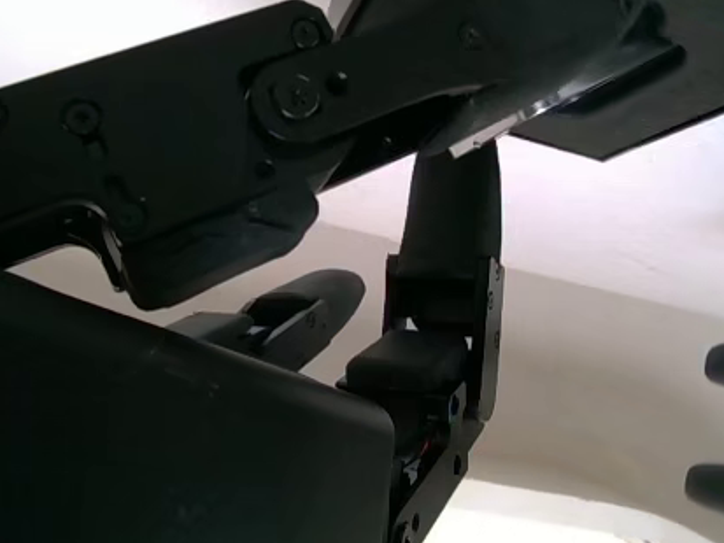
Input: Guess how far pixel (642, 277) is from the lens. Report lengths in millimeters.
Output: 598
Input: How far is pixel (79, 141) from where the picture was taken? Report lengths in millimeters.
Output: 75
Input: Estimate how far from the lens pixel (628, 449) is. Report lengths in millimeters.
Output: 923
